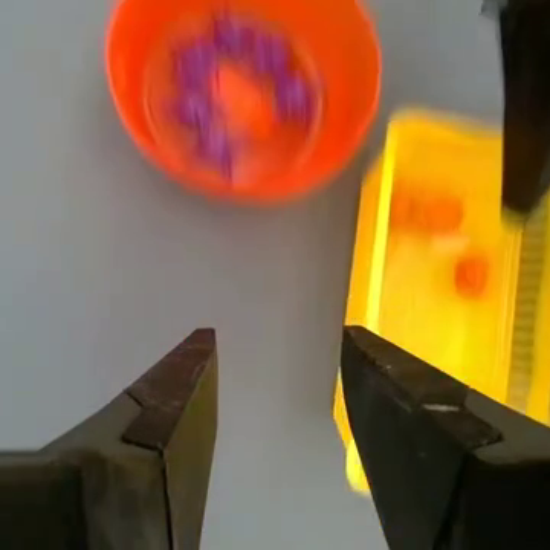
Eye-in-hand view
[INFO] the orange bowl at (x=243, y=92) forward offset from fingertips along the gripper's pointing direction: 16.8 centimetres
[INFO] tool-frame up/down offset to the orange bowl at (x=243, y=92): 5.5 centimetres up
